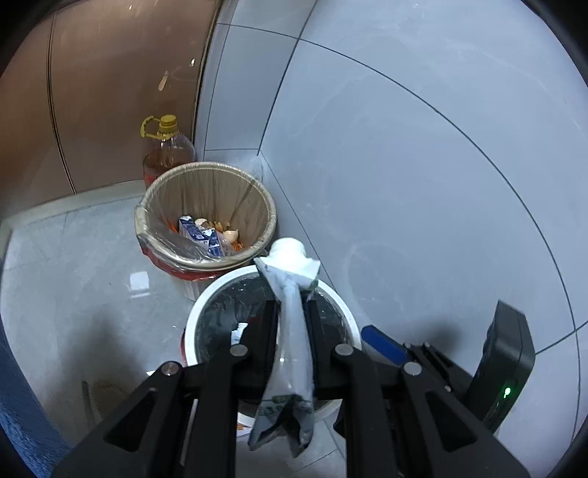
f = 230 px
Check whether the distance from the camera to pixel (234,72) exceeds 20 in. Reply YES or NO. NO
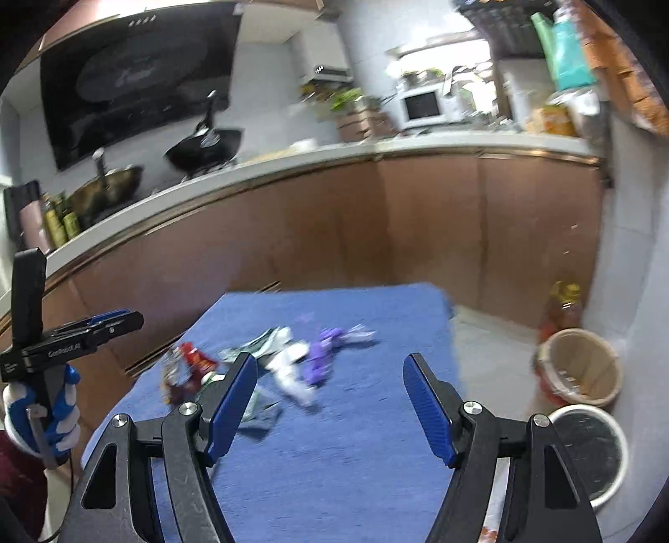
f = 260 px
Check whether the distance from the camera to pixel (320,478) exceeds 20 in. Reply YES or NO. NO
